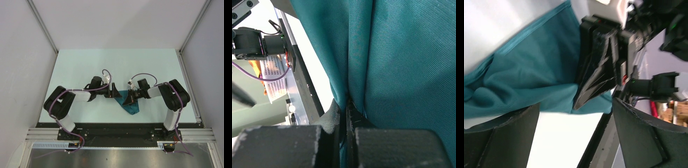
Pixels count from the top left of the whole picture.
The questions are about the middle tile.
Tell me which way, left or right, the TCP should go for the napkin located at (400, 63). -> Right
